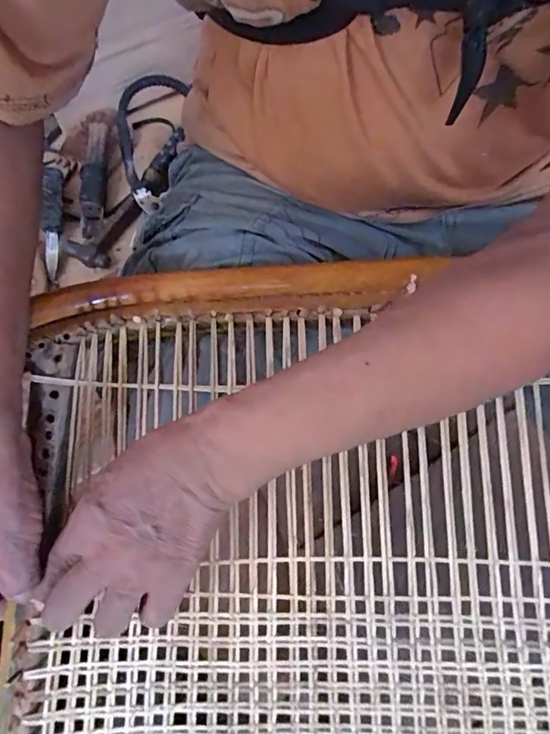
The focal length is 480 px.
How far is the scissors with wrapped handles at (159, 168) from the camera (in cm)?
56.2
